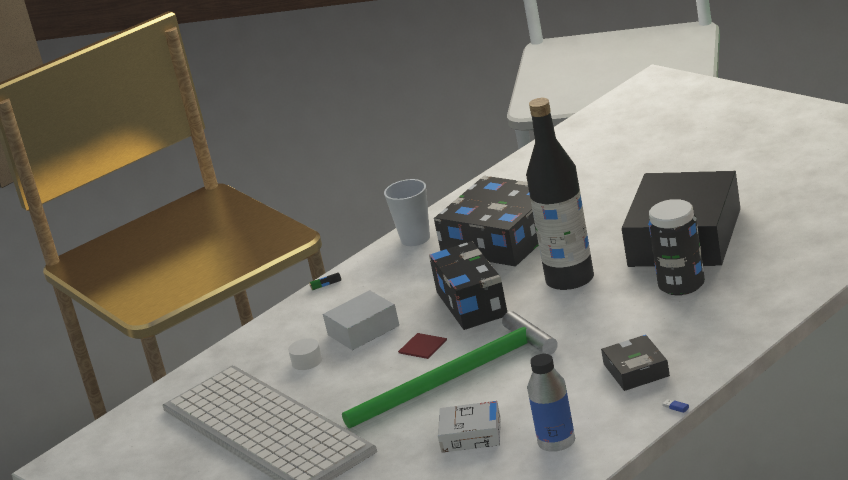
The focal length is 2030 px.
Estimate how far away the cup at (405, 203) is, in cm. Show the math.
Physical span: about 10.8 cm
Edge pixels: (403, 180), (411, 245)
Span in pixels = sqrt((411 - 403)^2 + (245 - 180)^2) = 65 px
Distance from the camera = focal length * physical span / span in pixels = 2030 * 10.8 / 65 = 337.3 cm
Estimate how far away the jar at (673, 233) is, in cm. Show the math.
Physical span: about 14.2 cm
Edge pixels: (669, 200), (683, 294)
Span in pixels = sqrt((683 - 669)^2 + (294 - 200)^2) = 95 px
Distance from the camera = focal length * physical span / span in pixels = 2030 * 14.2 / 95 = 303.4 cm
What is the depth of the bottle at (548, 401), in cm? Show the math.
Physical span: about 13.8 cm
Edge pixels: (540, 354), (558, 450)
Span in pixels = sqrt((558 - 540)^2 + (450 - 354)^2) = 98 px
Distance from the camera = focal length * physical span / span in pixels = 2030 * 13.8 / 98 = 285.9 cm
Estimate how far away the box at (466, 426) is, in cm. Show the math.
Physical span: about 8.5 cm
Edge pixels: (438, 430), (499, 422)
Span in pixels = sqrt((499 - 438)^2 + (430 - 422)^2) = 62 px
Distance from the camera = focal length * physical span / span in pixels = 2030 * 8.5 / 62 = 278.3 cm
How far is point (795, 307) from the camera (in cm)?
292.9
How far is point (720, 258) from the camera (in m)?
3.065
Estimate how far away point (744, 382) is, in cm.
282.0
